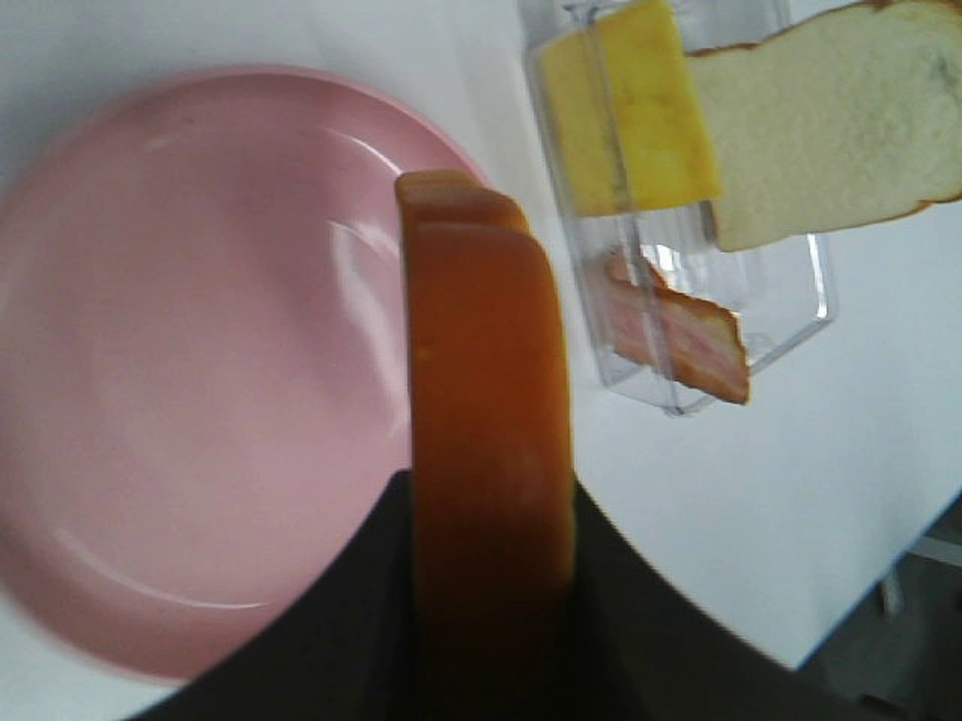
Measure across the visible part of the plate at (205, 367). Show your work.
True size ≈ 19.6 cm
Opposite edges: (130, 667), (263, 67)
Size in pixels = sqrt((263 - 130)^2 + (667 - 67)^2) = 615 px
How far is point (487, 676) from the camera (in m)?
0.079
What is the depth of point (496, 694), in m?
0.080
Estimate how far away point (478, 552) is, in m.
0.078
